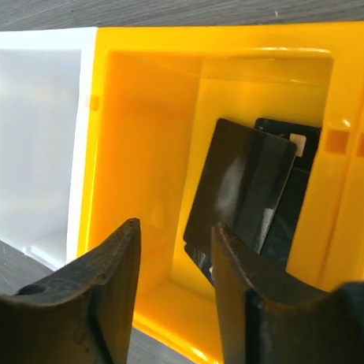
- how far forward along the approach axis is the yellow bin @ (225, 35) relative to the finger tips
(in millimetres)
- Approximately 48 mm.
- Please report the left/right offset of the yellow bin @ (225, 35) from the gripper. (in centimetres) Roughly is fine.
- 2 cm right to line up with the yellow bin @ (225, 35).
